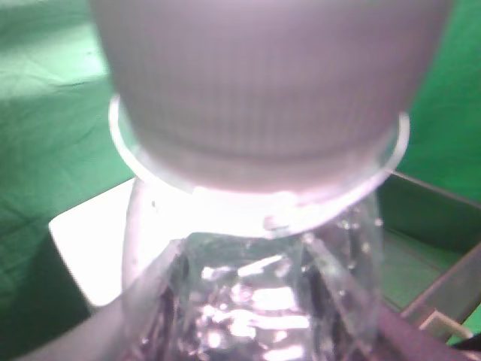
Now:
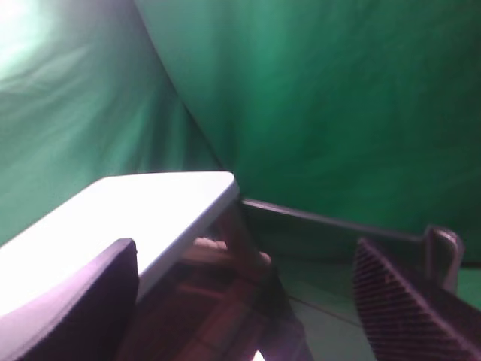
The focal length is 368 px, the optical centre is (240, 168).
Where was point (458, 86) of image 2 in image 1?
out of view
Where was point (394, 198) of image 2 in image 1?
[480, 192]
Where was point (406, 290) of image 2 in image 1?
on the gripper
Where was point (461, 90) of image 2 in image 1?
out of view
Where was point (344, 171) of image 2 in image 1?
[443, 159]
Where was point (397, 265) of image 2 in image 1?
on the gripper
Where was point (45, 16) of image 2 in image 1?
out of view
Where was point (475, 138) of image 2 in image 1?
out of view
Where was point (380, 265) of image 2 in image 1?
on the gripper
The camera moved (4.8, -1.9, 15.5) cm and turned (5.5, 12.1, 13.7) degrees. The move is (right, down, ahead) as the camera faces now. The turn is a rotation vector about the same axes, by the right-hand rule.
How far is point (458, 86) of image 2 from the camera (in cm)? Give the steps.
Same point in image 1: out of view, so can't triangulate
Depth by eye ~ 37.1 cm
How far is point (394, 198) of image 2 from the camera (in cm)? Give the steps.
Same point in image 1: (480, 192)
Lens distortion: small
With the camera's turn undone = (480, 192) rotated by (-5.5, -12.1, -13.7) degrees = (385, 180)
Parallax in y = 180 - 198 = -18 px
Pixels from centre = 180 - 168 = 12 px
Depth = (focal length * move down - pixels from centre * move ahead) / parallax = (368 * (-1.9) - 12 * 15.5) / (-18) = (-699.2 - 186) / (-18) = -885.2 / (-18) = 49.2 cm
